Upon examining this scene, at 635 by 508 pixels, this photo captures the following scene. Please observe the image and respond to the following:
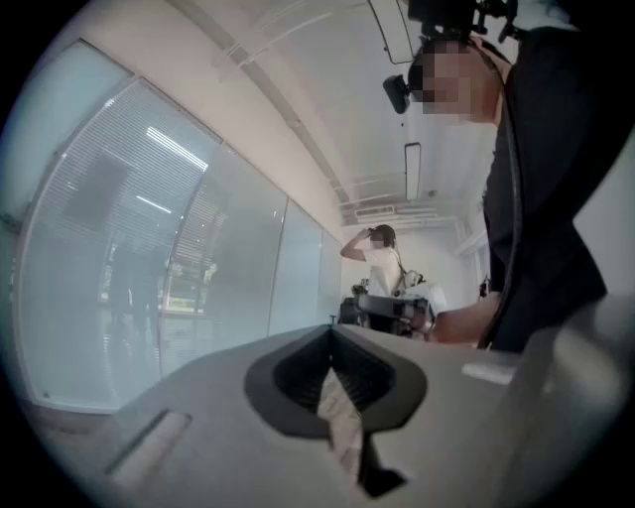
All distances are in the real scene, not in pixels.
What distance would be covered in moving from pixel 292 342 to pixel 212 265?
1.275 meters

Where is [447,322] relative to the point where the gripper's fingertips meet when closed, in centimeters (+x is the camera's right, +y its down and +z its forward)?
(24.6, 9.1, 12.2)

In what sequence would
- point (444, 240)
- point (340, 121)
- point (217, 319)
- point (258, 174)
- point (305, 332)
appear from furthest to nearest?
point (444, 240) → point (340, 121) → point (258, 174) → point (217, 319) → point (305, 332)

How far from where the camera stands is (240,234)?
1284 mm

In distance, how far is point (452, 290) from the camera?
2.447 meters

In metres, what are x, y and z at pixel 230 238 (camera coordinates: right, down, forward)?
(-0.792, -0.112, 1.191)

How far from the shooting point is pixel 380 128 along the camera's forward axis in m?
1.804

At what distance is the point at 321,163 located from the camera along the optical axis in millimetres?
2641

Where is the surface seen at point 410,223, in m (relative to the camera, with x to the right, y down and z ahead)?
(2.014, -0.632, 3.100)

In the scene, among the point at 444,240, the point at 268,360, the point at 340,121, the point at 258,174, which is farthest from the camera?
the point at 444,240

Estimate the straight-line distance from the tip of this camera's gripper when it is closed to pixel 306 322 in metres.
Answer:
2.202

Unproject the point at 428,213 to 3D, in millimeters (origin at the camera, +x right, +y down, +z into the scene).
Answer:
(2338, -829, 2848)

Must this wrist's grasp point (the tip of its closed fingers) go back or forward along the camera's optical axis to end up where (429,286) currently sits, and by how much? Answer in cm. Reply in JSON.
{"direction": "forward", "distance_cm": 14.6}

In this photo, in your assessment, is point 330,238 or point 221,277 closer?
point 221,277

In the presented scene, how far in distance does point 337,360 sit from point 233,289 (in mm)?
1357

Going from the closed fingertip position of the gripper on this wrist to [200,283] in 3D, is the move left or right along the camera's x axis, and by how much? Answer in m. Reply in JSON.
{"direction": "left", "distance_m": 0.911}

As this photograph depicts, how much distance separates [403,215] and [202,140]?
11.569 feet

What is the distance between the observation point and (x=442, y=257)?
2741 mm

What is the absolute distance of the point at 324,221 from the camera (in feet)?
9.307

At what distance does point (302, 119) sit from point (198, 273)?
2.330 metres

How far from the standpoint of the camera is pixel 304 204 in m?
2.230

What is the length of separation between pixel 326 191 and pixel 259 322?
2667 millimetres

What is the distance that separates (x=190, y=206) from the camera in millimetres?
889

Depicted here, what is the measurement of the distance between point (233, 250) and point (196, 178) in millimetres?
679

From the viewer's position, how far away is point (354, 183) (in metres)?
2.984

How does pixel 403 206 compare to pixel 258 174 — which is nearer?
pixel 258 174

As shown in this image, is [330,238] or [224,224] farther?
[330,238]
